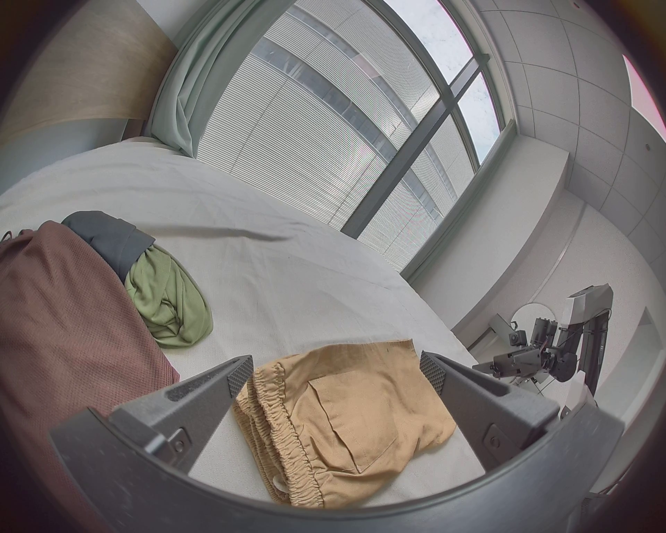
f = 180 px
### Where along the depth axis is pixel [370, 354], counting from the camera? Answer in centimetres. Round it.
34

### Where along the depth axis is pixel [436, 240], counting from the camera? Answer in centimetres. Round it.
186

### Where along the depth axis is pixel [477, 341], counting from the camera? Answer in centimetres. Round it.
182

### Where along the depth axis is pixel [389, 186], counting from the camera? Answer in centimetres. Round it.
135

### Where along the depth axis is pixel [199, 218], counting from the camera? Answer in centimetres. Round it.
36

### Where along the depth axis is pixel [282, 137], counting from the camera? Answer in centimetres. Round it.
91

